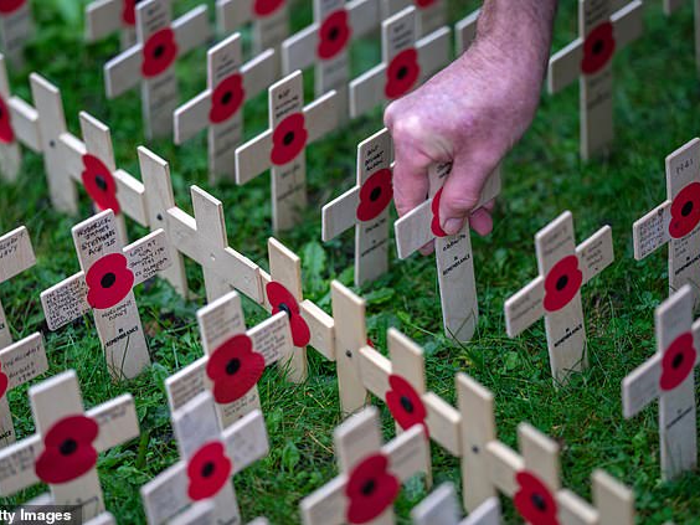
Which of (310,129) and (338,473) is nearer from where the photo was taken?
(338,473)

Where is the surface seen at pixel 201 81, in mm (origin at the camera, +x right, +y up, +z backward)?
(-554, 677, -4332)

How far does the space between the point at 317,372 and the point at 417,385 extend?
59 cm

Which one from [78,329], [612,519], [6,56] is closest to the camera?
[612,519]

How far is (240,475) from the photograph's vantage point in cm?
269

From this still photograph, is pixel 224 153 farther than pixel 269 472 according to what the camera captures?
Yes

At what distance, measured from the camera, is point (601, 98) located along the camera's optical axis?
3.76 m

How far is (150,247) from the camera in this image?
9.30 ft

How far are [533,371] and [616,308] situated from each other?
37 centimetres

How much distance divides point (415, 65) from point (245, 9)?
692mm

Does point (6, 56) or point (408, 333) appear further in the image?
point (6, 56)

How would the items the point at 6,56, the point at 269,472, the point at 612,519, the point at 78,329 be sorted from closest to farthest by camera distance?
the point at 612,519, the point at 269,472, the point at 78,329, the point at 6,56

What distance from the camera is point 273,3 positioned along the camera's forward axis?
402 centimetres

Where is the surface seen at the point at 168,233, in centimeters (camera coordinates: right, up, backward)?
(-49, 8, -311)

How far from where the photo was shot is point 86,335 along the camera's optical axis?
312cm

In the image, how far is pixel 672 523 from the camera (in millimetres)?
2412

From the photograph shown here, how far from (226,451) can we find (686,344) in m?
0.98

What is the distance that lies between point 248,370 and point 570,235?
777 mm

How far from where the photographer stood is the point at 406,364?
2.42 metres

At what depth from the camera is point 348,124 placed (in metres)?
4.05

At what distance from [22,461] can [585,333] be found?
4.53 feet

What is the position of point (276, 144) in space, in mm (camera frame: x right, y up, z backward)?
(-211, 336, -3305)

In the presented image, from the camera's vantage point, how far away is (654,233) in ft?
8.96
